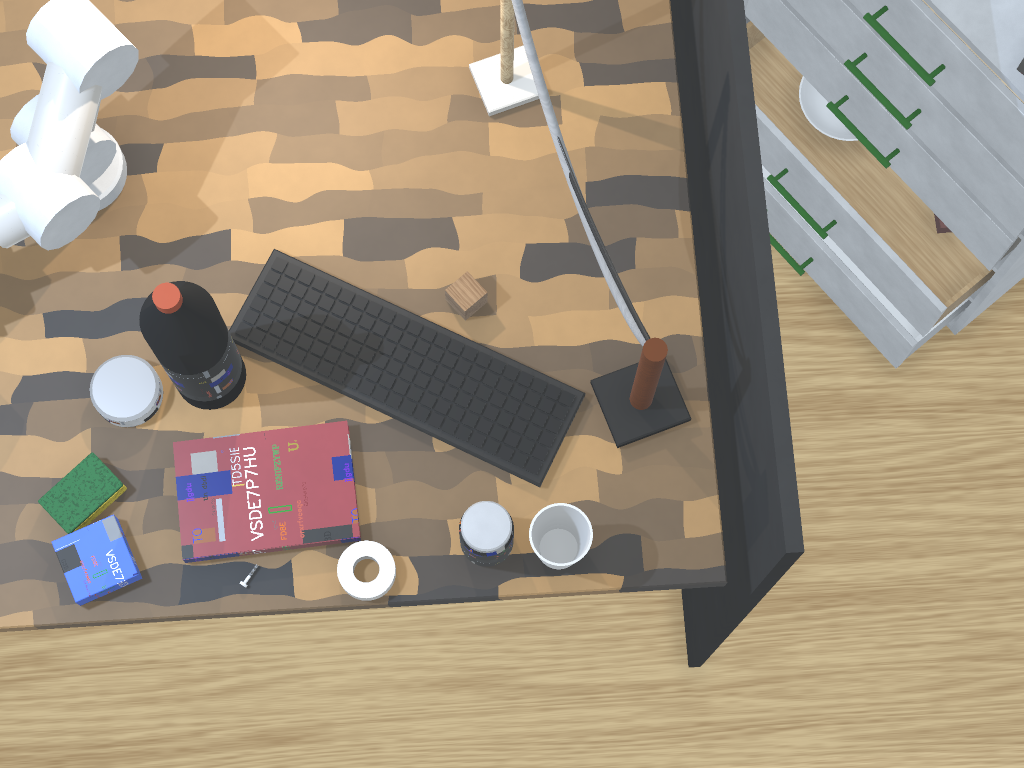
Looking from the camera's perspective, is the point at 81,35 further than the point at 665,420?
No

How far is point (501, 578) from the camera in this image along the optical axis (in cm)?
216.1

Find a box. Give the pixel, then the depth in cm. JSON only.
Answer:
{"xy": [96, 560], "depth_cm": 213.6}

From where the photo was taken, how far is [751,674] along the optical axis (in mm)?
2923

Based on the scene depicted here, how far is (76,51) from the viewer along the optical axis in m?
2.02

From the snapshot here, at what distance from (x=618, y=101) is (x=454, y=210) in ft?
0.86

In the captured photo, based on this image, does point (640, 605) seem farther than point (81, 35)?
Yes

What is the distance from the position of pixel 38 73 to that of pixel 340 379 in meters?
0.58

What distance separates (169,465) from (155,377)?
0.11 metres

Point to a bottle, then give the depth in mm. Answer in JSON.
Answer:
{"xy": [193, 344], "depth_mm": 1986}

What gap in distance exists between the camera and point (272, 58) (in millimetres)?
2345

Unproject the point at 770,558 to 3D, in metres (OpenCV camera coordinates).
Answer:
(0.293, 0.198, 2.035)

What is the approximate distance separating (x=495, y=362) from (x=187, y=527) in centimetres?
42.4

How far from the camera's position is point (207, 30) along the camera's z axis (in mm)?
2356

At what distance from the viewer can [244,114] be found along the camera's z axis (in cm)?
232.4

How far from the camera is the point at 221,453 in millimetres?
2179

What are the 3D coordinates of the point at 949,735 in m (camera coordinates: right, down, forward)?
(0.707, 0.568, 2.899)

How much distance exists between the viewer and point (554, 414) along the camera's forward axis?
2.20m

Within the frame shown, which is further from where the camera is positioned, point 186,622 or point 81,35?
point 186,622
